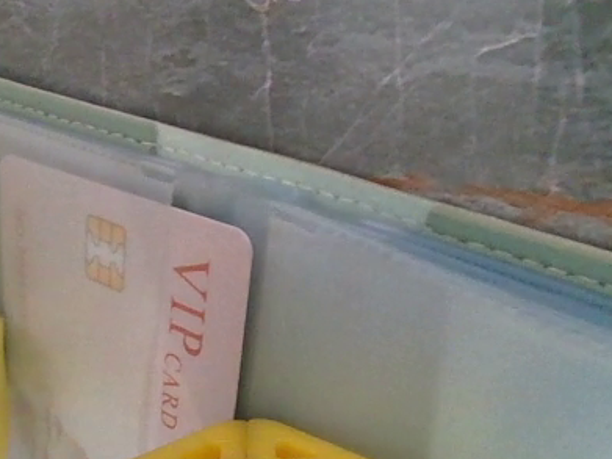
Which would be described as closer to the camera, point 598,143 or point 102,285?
point 598,143

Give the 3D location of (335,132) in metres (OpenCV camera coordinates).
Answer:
(0.004, -0.013, 0.085)

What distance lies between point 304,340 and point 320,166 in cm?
2.5

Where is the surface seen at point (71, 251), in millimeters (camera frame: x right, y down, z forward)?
(-41, 4, 103)

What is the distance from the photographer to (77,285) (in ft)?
0.339

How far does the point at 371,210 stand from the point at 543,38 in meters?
0.029

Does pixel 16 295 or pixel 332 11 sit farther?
pixel 16 295

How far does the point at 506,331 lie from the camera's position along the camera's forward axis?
0.077 meters

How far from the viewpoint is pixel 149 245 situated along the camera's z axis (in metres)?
0.095

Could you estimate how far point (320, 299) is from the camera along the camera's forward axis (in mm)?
86

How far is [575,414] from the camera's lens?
0.245ft

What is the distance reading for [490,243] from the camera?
79 millimetres

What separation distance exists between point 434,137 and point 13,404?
9.7 cm

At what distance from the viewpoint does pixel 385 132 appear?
3.22 inches

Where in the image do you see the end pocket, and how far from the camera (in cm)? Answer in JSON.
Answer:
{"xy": [126, 321], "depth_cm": 10.0}

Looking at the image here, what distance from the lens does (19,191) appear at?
10.7cm

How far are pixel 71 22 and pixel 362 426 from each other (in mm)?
81
